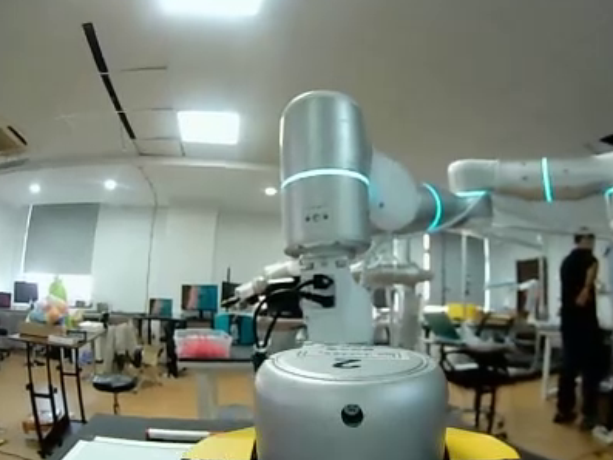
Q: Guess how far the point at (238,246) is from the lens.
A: about 458.2 cm
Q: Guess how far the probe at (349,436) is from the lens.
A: about 5.9 cm
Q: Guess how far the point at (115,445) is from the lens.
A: about 33.5 cm
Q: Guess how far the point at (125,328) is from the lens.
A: about 300.9 cm
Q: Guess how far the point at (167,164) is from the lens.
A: about 361.4 cm
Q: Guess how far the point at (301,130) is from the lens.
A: about 35.6 cm
